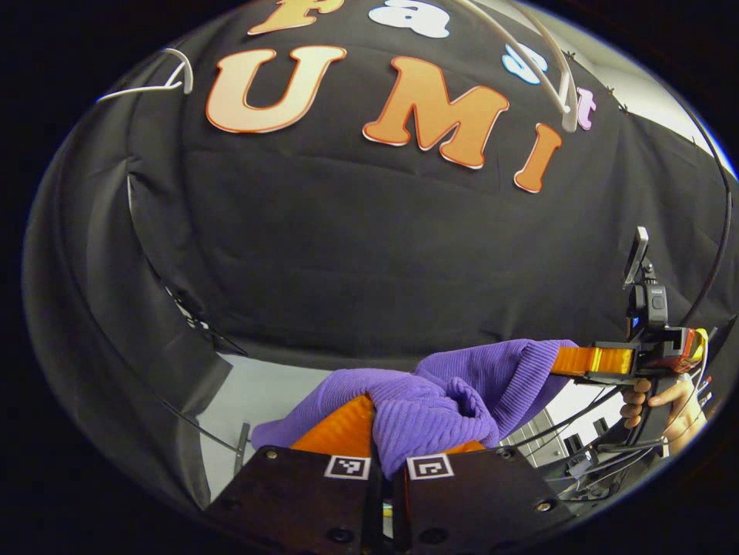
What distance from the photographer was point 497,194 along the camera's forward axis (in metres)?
0.59

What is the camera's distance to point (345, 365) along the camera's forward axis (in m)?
0.92

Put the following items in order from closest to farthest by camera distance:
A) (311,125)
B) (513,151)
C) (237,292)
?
(311,125), (513,151), (237,292)

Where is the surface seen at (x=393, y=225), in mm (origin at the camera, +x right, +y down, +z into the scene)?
(59, -146, 596)

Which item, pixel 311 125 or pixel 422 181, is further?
pixel 422 181

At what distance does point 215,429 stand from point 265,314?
0.53m

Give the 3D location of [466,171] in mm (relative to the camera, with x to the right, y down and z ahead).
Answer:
(238, -306, 534)

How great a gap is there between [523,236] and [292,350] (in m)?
0.92

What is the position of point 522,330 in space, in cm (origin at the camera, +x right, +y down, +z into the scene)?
(70.8, 27.9, 96.4)

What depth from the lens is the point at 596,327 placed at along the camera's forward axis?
828 mm

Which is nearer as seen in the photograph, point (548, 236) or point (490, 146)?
point (490, 146)

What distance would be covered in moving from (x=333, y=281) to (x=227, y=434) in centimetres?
71.7

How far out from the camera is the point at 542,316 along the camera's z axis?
35.05 inches

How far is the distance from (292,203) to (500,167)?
552 millimetres

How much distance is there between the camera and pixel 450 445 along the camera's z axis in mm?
77

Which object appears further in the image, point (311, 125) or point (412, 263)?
point (412, 263)

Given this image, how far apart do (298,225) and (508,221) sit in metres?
0.60

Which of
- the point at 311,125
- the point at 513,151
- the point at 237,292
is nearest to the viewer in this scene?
the point at 311,125

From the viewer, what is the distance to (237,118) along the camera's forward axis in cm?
36.9

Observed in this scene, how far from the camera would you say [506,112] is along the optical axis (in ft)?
1.45

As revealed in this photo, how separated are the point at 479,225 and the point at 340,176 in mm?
411

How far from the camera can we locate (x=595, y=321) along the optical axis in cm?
81.3

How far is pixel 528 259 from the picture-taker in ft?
2.44
